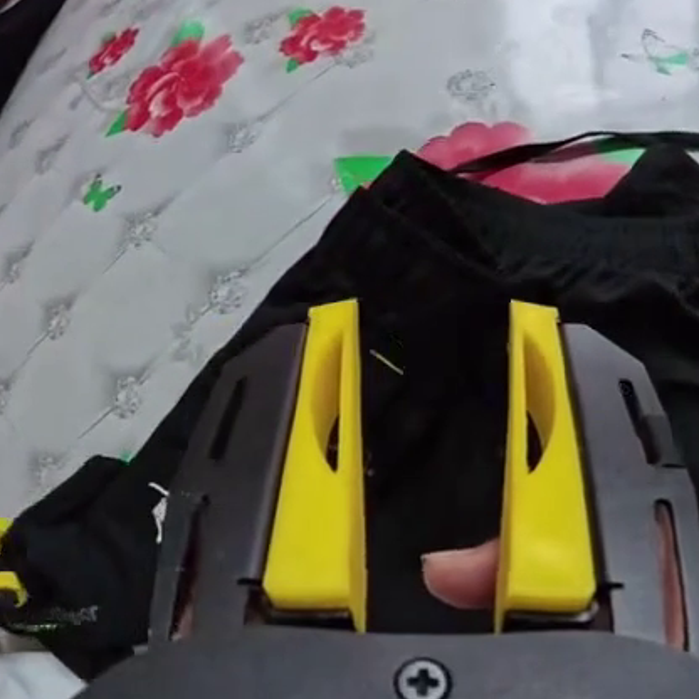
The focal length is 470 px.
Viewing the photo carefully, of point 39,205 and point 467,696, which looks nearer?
point 467,696

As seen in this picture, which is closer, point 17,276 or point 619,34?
point 619,34

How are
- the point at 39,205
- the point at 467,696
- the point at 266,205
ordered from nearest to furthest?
the point at 467,696 < the point at 266,205 < the point at 39,205

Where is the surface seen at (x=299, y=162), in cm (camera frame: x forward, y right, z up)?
(35.2, -4.1, 14.6)

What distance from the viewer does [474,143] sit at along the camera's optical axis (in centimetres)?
30.5

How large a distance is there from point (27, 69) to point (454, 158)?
0.750 m

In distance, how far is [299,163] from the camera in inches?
13.83

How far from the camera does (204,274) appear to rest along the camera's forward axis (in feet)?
1.169

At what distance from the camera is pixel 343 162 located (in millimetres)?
338

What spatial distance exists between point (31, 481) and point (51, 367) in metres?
0.106

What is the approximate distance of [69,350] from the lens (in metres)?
0.390

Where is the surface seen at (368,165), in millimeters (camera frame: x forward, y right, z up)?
(330, 12, 135)

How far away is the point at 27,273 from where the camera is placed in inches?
17.36

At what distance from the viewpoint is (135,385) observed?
0.355 meters

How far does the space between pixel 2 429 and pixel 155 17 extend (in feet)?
1.701

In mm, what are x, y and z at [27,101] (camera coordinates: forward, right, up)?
(557, -492, 353)

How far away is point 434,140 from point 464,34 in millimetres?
118

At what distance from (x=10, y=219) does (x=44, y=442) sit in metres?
0.291

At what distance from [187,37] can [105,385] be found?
1.281 feet

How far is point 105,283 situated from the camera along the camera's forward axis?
1.291ft

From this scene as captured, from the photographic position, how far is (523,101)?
0.300 metres

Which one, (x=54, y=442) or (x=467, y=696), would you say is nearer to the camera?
(x=467, y=696)

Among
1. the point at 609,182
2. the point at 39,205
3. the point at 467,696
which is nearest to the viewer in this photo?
the point at 467,696
